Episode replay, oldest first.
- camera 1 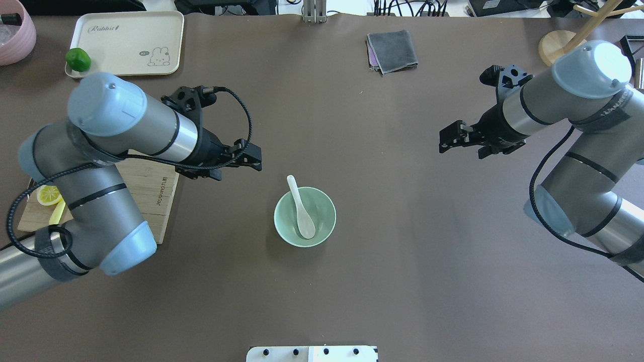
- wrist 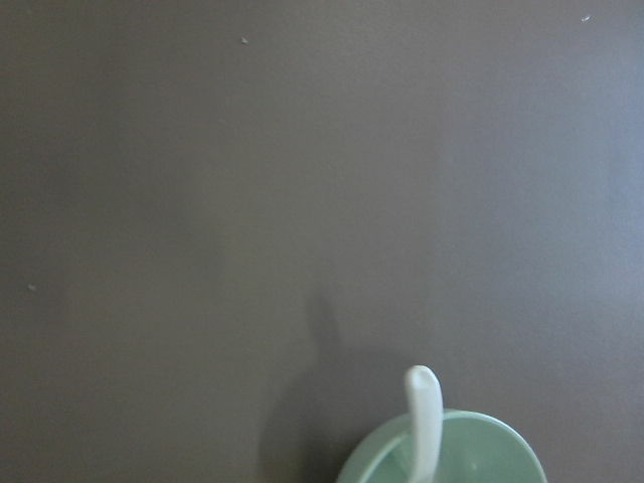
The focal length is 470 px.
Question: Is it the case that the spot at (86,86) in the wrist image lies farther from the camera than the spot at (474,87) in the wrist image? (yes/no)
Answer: No.

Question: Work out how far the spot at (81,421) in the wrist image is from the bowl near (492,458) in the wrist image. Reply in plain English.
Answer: They're about 0.232 m apart.

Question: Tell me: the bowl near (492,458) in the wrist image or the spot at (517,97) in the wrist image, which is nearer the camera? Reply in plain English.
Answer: Pretty sure it's the bowl near (492,458) in the wrist image.

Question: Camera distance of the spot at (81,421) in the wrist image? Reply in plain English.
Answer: 0.231 m.

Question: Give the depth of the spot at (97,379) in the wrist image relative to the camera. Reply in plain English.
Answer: That's 0.234 m.

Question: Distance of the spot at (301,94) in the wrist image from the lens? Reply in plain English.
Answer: Approximately 0.278 m.

